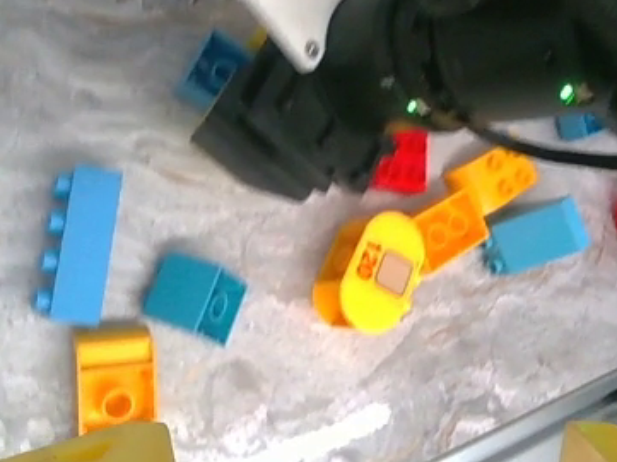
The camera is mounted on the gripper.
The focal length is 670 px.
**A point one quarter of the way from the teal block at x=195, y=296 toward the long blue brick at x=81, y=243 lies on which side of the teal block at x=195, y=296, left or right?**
Left.

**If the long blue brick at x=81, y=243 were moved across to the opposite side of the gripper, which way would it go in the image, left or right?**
Right.

